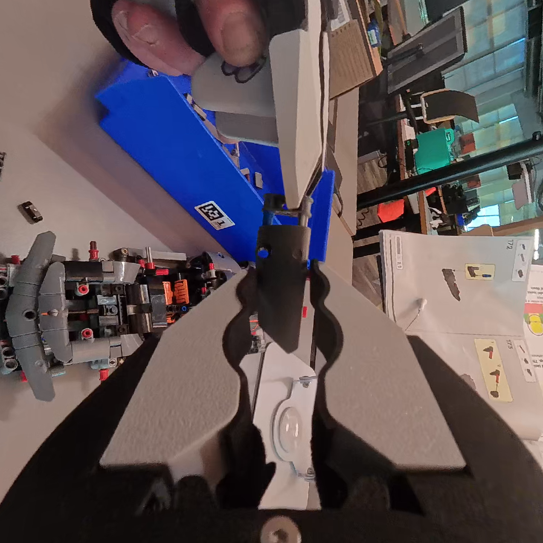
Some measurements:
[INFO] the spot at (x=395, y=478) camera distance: 2.3 inches
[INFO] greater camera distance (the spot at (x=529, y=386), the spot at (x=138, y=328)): the spot at (x=529, y=386)
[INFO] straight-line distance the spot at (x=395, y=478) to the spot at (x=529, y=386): 18.3 inches
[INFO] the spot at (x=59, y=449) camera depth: 2.5 inches
